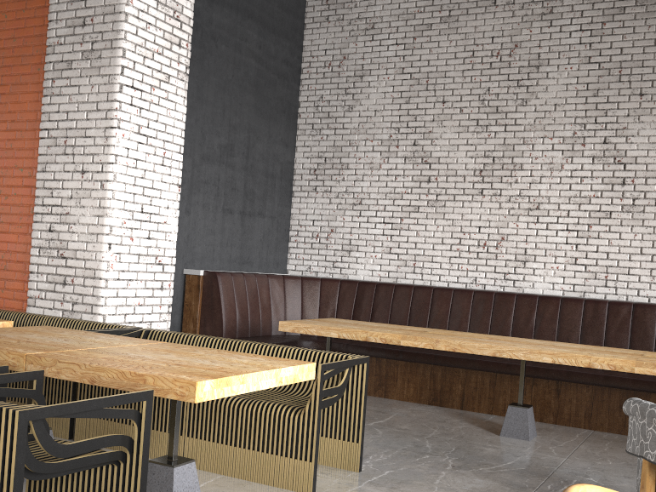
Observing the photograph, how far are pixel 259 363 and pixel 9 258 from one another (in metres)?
3.54

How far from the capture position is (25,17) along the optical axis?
647 cm

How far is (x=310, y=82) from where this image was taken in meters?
9.24

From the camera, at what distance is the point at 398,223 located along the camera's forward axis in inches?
338

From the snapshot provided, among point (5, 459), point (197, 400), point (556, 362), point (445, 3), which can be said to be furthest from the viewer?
point (445, 3)

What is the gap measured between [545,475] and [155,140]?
3952mm

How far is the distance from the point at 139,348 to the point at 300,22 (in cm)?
617

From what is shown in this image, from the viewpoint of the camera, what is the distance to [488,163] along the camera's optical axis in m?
8.12

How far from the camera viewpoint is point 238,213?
8.29 meters

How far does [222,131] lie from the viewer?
7.97 meters

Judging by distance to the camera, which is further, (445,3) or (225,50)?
(445,3)

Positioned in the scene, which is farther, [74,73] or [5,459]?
[74,73]

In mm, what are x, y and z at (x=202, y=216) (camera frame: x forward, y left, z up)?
(7749, 1275, 298)

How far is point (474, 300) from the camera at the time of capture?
7613 mm

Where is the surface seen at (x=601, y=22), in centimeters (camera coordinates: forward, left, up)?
(766, -278, 228)

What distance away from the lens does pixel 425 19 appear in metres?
8.56

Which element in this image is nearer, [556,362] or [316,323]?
[556,362]

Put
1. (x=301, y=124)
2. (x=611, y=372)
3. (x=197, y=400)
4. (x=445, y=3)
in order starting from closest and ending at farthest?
(x=197, y=400), (x=611, y=372), (x=445, y=3), (x=301, y=124)

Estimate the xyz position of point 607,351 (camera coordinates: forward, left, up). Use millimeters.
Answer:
(5893, -2208, -831)

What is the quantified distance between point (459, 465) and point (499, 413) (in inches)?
80.2

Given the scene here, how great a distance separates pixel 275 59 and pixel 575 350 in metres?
4.92

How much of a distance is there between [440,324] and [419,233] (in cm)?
121

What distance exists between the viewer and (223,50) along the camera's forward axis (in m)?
7.91
